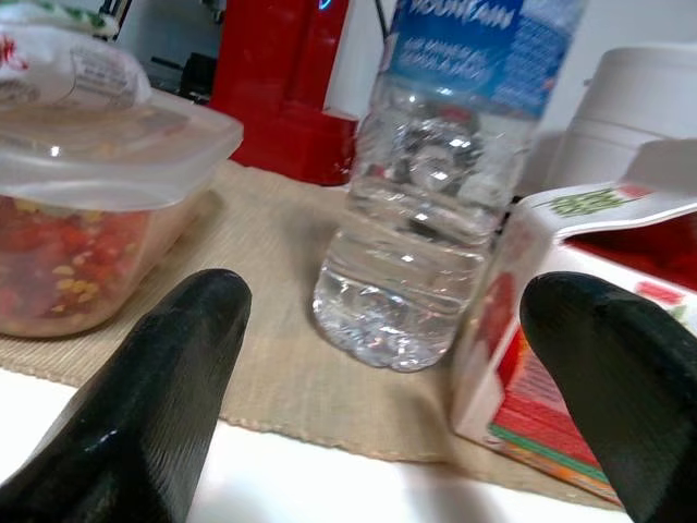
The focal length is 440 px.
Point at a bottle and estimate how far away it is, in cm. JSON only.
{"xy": [471, 68], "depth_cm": 12.3}
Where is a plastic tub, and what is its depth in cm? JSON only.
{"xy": [100, 195], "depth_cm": 9.7}
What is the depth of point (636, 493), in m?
0.070
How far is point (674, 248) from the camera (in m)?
0.119
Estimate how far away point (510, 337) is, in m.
0.122
